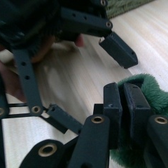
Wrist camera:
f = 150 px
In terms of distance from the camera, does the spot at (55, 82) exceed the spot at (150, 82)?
yes

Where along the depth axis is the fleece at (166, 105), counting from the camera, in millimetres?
81 millimetres

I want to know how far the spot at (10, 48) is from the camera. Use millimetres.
122 millimetres

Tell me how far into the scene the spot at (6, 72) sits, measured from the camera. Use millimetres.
130 millimetres

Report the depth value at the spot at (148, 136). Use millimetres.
67 millimetres

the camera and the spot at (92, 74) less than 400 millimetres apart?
yes

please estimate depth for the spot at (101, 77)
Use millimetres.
173 millimetres

